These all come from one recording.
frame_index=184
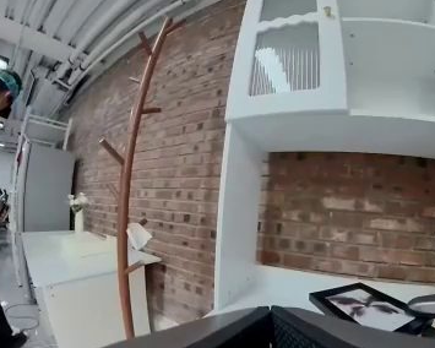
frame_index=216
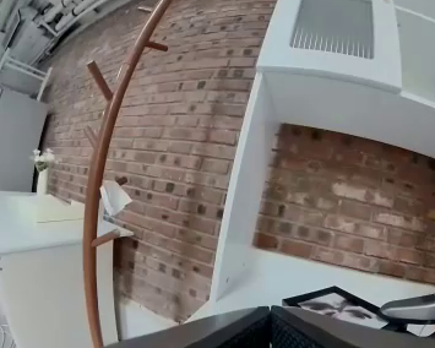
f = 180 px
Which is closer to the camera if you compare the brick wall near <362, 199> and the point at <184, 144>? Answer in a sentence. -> Of the brick wall near <362, 199> and the point at <184, 144>, nearest the camera position is the brick wall near <362, 199>.
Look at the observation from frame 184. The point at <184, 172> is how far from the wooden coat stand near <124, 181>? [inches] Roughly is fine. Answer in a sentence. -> The vector from the wooden coat stand near <124, 181> to the point at <184, 172> has a length of 18 inches.
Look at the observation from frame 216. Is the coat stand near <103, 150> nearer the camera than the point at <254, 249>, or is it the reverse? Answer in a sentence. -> Comparing how far the coat stand near <103, 150> and the point at <254, 249> are from the camera, the nearer is the coat stand near <103, 150>.
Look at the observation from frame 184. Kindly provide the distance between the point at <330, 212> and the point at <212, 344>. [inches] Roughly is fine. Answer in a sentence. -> The point at <330, 212> and the point at <212, 344> sit about 26 inches from each other.
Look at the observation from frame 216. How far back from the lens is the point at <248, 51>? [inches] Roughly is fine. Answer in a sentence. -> The point at <248, 51> appears at a camera distance of 31 inches.
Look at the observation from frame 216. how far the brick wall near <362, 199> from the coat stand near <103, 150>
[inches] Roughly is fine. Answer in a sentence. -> The coat stand near <103, 150> lies at a distance from the brick wall near <362, 199> of about 29 inches.
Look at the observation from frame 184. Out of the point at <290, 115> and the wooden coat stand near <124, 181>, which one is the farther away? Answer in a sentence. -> For the point at <290, 115> versus the wooden coat stand near <124, 181>, the deeper object is the wooden coat stand near <124, 181>.
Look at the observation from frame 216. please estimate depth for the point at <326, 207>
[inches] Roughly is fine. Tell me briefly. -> The depth of the point at <326, 207> is 21 inches.
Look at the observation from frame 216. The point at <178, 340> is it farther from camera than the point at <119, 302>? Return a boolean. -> false
